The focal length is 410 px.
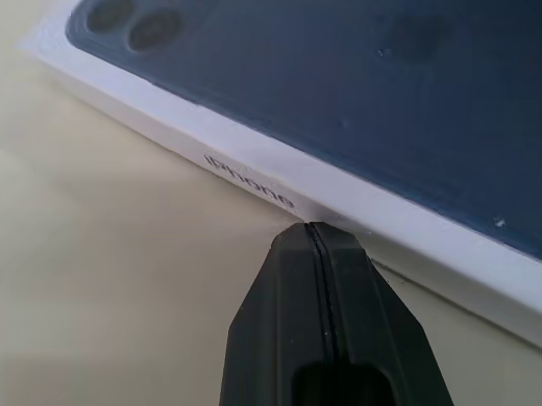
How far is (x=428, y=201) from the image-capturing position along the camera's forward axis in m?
0.074

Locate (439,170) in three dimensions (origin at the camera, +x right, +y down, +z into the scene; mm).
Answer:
(31, -6, 76)

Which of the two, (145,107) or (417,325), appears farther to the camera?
(145,107)

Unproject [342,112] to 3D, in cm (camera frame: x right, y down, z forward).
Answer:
(1.5, -1.9, 8.5)

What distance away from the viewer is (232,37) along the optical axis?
98mm

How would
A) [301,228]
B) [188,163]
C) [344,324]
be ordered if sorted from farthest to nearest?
[188,163]
[301,228]
[344,324]

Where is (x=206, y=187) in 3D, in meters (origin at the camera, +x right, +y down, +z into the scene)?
(-0.018, -0.004, 0.114)

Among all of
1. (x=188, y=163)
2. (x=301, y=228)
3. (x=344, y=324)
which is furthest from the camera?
(x=188, y=163)

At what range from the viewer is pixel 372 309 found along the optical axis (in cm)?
6.4

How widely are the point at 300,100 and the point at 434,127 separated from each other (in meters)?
0.027

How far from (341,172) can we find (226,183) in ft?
0.141

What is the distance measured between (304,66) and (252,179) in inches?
1.09

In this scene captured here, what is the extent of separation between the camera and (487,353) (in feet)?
0.290

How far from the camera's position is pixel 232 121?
0.088 metres

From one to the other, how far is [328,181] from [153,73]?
52 mm

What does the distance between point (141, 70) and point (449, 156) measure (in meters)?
0.074

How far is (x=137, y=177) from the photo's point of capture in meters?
0.120

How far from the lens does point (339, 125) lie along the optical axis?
84 mm

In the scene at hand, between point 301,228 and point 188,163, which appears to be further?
point 188,163

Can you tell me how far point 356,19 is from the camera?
9.2 centimetres

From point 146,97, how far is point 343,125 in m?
0.047

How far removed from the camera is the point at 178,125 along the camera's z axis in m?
0.091

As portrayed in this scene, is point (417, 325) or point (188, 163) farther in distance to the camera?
point (188, 163)
